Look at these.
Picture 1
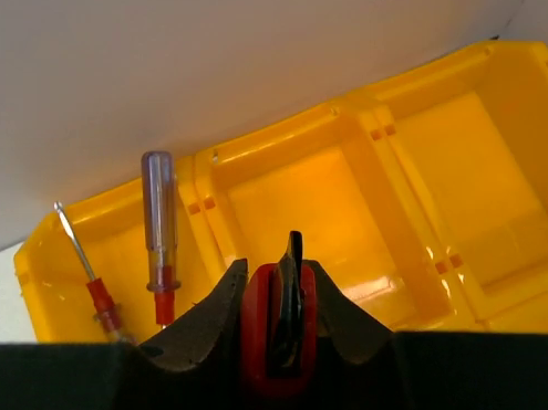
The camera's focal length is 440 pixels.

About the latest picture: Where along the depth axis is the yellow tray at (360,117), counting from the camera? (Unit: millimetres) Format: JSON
{"result_mm": 277}
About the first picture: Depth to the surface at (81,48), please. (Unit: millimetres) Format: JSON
{"result_mm": 196}
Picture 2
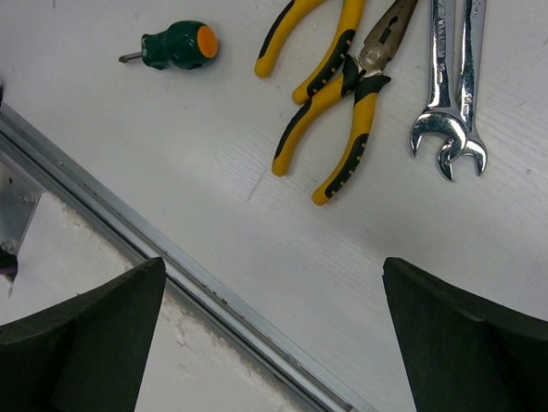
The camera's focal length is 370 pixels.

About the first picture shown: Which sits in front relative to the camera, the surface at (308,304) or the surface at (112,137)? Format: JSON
{"result": "surface at (308,304)"}
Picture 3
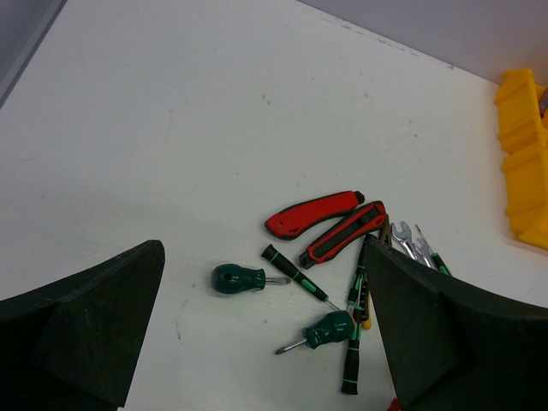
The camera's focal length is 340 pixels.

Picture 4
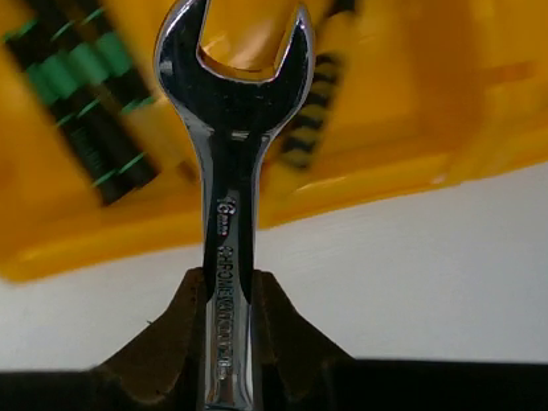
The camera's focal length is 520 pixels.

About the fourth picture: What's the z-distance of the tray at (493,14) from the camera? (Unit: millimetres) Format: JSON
{"result_mm": 214}
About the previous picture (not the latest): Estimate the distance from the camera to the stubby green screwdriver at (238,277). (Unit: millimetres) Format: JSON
{"result_mm": 361}
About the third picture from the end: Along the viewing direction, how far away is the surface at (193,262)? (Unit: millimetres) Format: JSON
{"result_mm": 314}
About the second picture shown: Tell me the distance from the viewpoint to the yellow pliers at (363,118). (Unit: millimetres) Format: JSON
{"result_mm": 240}
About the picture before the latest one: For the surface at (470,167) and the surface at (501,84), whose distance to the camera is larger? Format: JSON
{"result": "surface at (501,84)"}
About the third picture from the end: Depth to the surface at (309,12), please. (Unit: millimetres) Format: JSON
{"result_mm": 255}
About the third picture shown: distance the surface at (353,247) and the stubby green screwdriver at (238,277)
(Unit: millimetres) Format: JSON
{"result_mm": 172}
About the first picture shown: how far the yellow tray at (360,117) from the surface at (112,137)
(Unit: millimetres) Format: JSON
{"result_mm": 156}
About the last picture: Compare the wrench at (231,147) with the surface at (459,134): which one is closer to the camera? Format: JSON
{"result": "wrench at (231,147)"}
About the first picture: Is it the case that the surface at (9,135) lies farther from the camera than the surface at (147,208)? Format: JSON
{"result": false}
